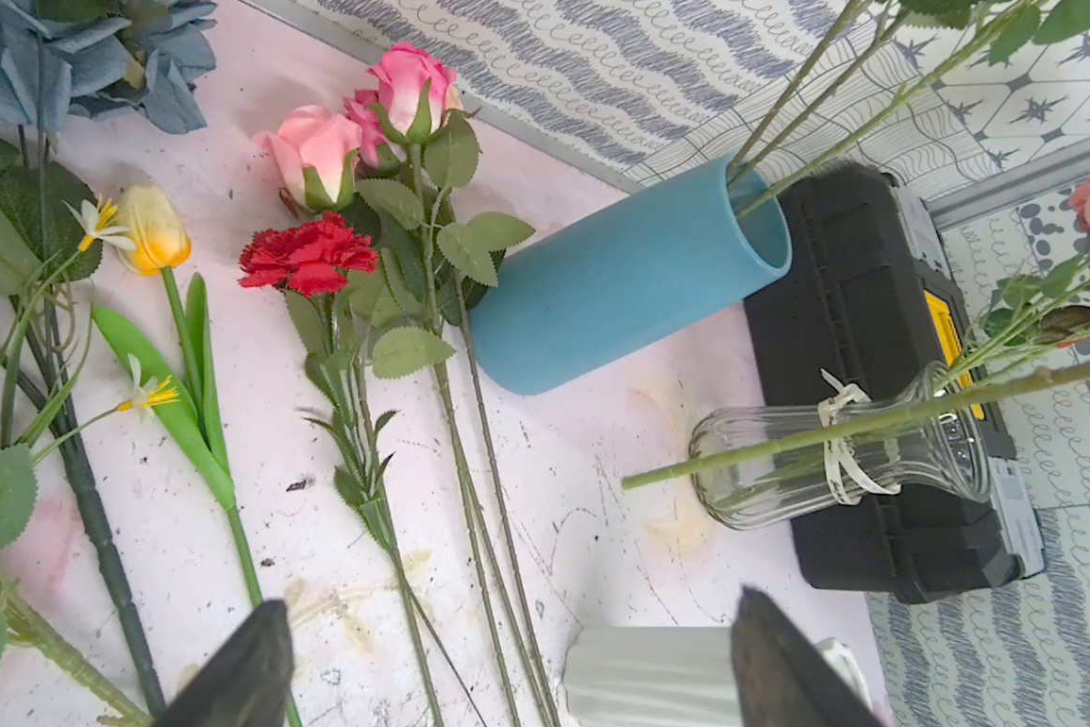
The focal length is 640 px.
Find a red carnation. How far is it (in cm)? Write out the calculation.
Pixel: (303, 258)
Opposite edges: (245, 276), (369, 242)
Apparent size = sqrt((369 - 245)**2 + (276 - 242)**2) = 129 px
True size ~ 6.5 cm
Distance = focal length * true size / apparent size = 640 * 6.5 / 129 = 32.2 cm
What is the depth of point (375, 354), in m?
0.38
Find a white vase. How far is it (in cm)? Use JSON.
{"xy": [649, 679], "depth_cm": 37.9}
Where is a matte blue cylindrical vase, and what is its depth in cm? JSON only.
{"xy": [655, 262], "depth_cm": 35.8}
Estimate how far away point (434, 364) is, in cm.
40.2
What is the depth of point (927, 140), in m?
0.70
